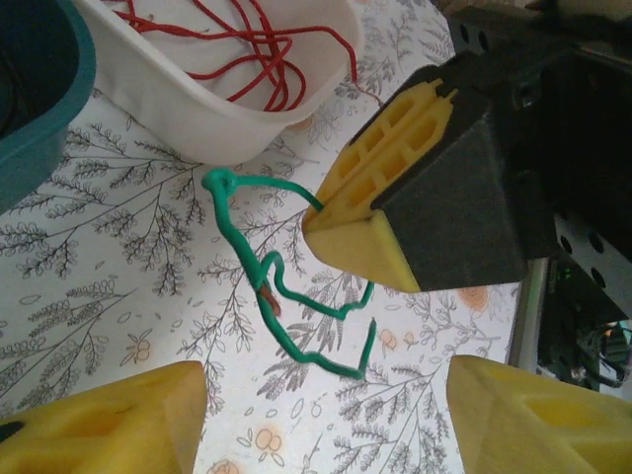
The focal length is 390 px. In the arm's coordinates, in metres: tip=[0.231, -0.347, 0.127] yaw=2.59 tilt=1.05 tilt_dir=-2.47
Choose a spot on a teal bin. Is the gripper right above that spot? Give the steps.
Teal bin: pixel (46, 48)
Spot straight below the gripper: (205, 412)
Offset right in the picture ≈ -0.099 m
Offset up in the picture ≈ 0.132 m
Picture right, in the arm's axes = (cos(yaw), sin(yaw)) = (cos(2.59), sin(2.59)) = (-0.852, 0.524)
Picture up, in the arm's axes = (-sin(yaw), cos(yaw)) = (-0.524, -0.852)
Move = offset right × picture right + offset up × picture up = -0.099 × (-0.852, 0.524) + 0.132 × (-0.524, -0.852) = (0.015, -0.164) m
New position = tip + move = (0.231, -0.347) + (0.015, -0.164) = (0.246, -0.511) m
Length of the move = √(0.015² + (-0.164)²) = 0.165 m
Lined up (within 0.02 m)? 0.165 ≥ 0.02, so no
